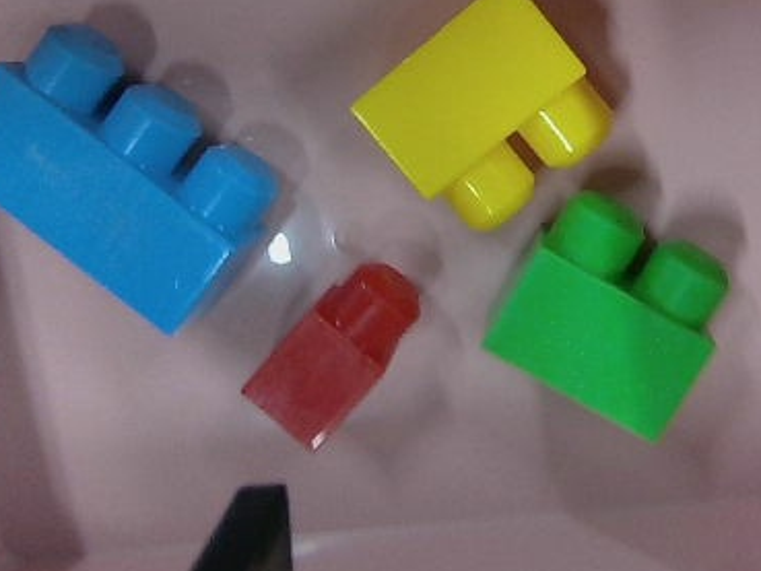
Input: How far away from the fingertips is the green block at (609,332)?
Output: 5.2 in
